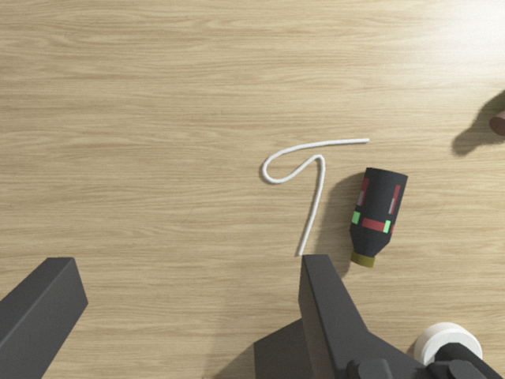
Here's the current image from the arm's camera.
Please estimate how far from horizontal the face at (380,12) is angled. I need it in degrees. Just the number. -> 0
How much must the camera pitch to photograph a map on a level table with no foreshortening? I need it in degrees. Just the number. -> 5
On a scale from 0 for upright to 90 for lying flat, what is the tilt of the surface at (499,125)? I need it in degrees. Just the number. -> 0
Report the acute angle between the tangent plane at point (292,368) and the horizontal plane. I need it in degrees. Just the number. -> 90
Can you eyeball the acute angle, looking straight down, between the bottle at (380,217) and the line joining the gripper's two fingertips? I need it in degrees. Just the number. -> 76
